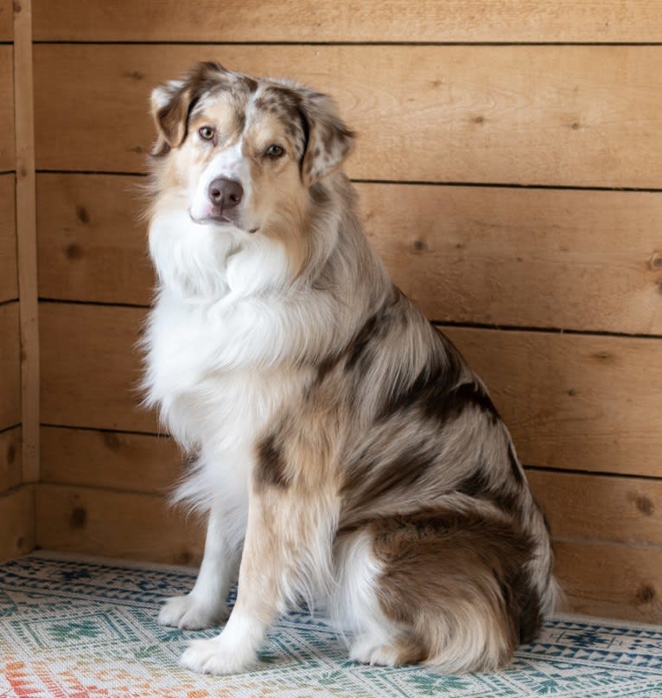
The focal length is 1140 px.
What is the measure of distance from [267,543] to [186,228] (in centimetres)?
67

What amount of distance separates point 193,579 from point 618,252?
53.6 inches

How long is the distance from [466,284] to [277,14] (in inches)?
31.3

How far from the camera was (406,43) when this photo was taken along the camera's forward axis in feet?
8.79

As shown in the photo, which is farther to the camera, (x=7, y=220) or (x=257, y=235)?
(x=7, y=220)

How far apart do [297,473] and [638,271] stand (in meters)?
0.94

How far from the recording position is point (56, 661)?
2.38 meters

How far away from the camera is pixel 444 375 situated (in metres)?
2.46

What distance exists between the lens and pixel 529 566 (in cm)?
246

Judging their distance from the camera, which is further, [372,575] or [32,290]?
[32,290]

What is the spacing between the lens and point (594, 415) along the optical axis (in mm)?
2717

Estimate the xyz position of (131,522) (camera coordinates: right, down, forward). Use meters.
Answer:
(-0.54, 0.47, 3.08)

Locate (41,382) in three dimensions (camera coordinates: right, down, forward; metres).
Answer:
(-0.78, 0.09, 3.09)

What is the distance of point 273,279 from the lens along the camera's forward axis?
2307 mm

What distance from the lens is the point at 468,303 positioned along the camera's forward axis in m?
2.76

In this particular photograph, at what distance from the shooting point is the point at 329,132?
7.56ft

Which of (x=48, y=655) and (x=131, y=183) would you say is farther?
(x=131, y=183)

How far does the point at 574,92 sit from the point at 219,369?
104 centimetres

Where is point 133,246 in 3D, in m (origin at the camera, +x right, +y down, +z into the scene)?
(-0.51, -0.27, 2.95)

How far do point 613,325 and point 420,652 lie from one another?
0.88 m

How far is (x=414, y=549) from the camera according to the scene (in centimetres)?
234
